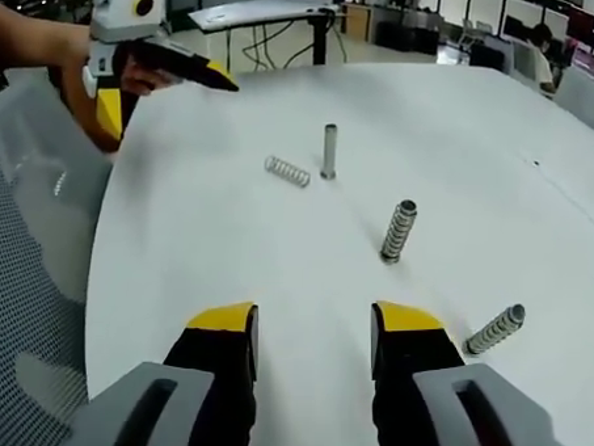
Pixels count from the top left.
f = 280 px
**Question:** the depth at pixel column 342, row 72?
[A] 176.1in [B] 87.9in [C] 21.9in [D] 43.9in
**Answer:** [C]

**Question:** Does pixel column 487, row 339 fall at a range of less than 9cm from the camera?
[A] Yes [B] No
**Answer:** [B]

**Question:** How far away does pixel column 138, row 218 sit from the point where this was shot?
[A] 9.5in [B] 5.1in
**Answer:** [A]

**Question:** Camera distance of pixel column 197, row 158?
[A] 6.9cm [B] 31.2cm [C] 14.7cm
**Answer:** [B]

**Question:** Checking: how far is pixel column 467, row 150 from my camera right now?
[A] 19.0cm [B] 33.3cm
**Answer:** [B]

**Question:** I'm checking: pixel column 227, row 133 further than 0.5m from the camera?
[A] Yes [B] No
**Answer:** [B]

